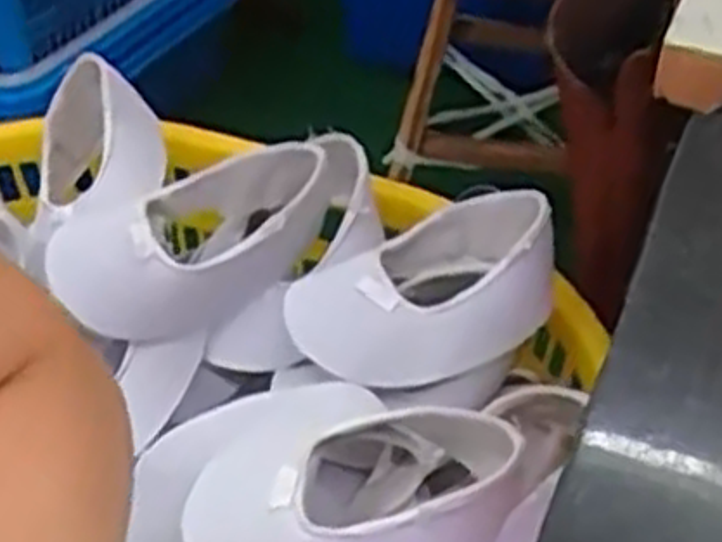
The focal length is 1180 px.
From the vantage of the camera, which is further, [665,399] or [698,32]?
[698,32]

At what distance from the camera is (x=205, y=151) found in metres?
0.879

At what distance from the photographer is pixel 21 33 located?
4.836ft

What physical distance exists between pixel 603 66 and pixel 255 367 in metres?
0.333

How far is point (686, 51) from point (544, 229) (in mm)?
143

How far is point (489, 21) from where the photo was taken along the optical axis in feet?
5.694

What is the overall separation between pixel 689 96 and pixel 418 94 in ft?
2.972

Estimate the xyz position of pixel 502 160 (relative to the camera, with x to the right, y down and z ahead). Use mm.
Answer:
(181, -141, 1494)

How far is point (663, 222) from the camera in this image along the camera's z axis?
1.672ft

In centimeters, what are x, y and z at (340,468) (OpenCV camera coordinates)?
(-1.2, 11.9, 71.2)

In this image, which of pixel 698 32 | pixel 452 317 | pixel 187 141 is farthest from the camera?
pixel 187 141

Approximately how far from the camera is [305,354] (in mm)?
724

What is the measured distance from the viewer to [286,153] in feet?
2.562

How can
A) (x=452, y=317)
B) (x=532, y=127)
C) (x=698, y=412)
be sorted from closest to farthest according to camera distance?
(x=698, y=412) < (x=452, y=317) < (x=532, y=127)

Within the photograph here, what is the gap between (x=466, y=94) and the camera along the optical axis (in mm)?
1677

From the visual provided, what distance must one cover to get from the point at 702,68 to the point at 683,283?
189 mm

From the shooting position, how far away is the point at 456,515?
0.563m

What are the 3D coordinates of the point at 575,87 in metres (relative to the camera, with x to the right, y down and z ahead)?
(0.134, -0.115, 0.730)

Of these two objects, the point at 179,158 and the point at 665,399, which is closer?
the point at 665,399

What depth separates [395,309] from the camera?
718 mm

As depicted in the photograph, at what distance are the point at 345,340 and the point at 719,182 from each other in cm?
27.1

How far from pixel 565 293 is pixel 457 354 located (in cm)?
9.7

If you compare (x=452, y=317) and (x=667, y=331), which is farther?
(x=452, y=317)
